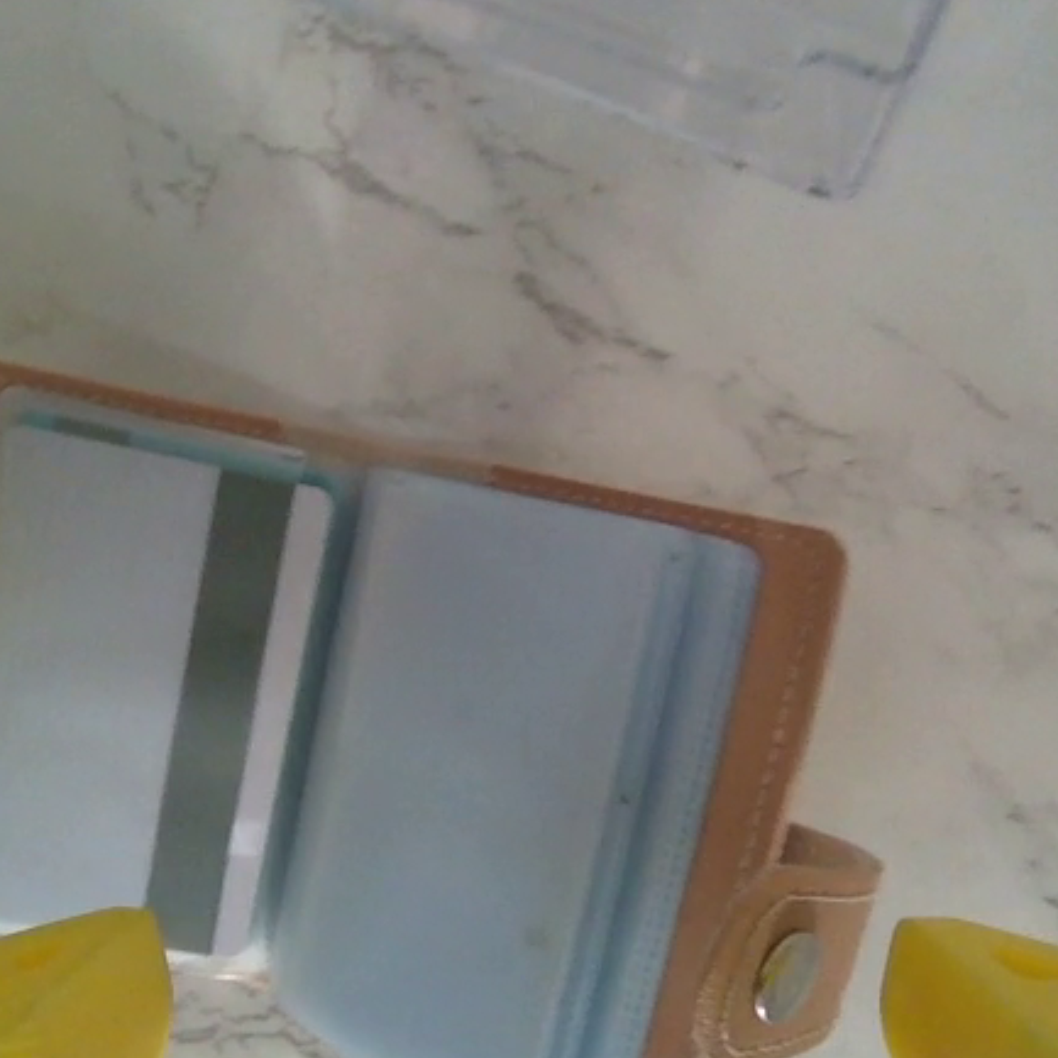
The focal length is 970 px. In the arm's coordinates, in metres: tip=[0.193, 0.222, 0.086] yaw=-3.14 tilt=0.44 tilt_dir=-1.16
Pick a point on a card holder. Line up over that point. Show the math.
Card holder: pixel (489, 707)
Going straight down, the gripper lands at: (578, 850)
Offset right in the image ≈ -0.014 m
Offset up in the image ≈ 0.018 m
Image right, in the arm's axes = (cos(yaw), sin(yaw)) = (cos(-3.14), sin(-3.14)) = (-1.000, -0.002)
Image up, in the arm's axes = (-sin(yaw), cos(yaw)) = (0.002, -1.000)
Move = offset right * image right + offset up * image up = -0.014 * (-1.000, -0.002) + 0.018 * (0.002, -1.000) = (0.014, -0.018) m
New position = tip + move = (0.193, 0.222) + (0.014, -0.018) = (0.207, 0.204) m
Distance to move = sqrt(0.014^2 + (-0.018)^2) = 0.023 m
Lined up before moving (within 0.02 m)? 0.023 >= 0.02, so no
